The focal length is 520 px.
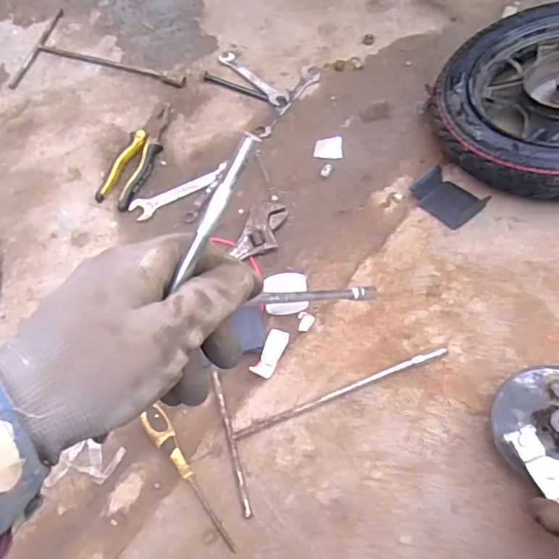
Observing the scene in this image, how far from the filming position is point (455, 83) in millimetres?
762

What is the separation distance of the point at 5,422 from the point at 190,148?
68.7 cm

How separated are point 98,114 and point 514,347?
28.51 inches

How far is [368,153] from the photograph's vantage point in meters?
0.81

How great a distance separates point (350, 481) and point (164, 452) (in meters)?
0.24

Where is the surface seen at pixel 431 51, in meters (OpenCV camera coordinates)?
(0.258, -0.385, 0.879)

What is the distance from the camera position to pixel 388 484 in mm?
587

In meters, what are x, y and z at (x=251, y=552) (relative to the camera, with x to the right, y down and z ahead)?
(-0.032, 0.308, 0.587)

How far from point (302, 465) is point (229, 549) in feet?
0.41

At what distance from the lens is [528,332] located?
2.050 ft

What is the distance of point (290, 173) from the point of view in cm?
81.5

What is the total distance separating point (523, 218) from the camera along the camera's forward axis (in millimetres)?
698

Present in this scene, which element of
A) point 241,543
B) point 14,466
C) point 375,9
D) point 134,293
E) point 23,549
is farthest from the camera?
point 375,9

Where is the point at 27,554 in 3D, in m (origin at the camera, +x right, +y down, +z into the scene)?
(-0.316, 0.345, 0.653)

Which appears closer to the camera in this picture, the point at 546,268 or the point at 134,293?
the point at 134,293

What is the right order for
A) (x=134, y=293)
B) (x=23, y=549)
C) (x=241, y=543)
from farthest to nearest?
1. (x=23, y=549)
2. (x=241, y=543)
3. (x=134, y=293)

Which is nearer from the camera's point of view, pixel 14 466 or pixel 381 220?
pixel 14 466

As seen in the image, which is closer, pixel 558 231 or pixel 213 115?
pixel 558 231

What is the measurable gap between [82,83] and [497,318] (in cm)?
74.9

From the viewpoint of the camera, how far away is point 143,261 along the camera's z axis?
0.24m

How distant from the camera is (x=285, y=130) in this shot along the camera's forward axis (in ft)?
2.74

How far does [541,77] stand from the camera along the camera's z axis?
2.407 feet

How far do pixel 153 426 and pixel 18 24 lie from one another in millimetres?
744
